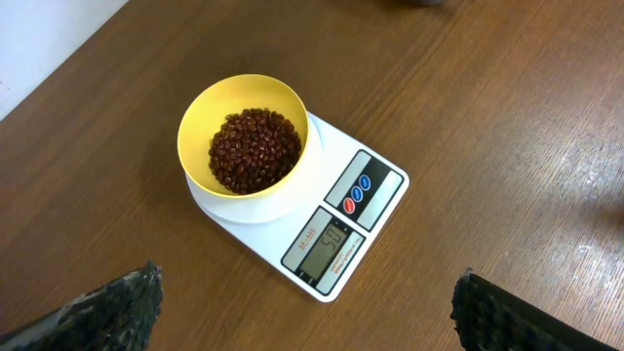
> Would moving the gripper 0.29 m in its pointing direction leave it still before the scale near 384,168? Reply YES or NO.
NO
> Compared with the jaws, is the lit display near 330,243 on the left or the right? Tell me briefly.
Right, judging by the image.
> What lateral and vertical jog brings the TCP onto the line toward the bowl near 199,105? Reply in plain English.
Needs 0.107 m to the left and 0.001 m up to point at the bowl near 199,105.
> how far till the fingertips are even with the bowl near 199,105
Tell me briefly.
About 0.226 m.
> Verify: TCP axis passes within 0.04 m of the scale near 384,168. Reply YES or NO.
NO
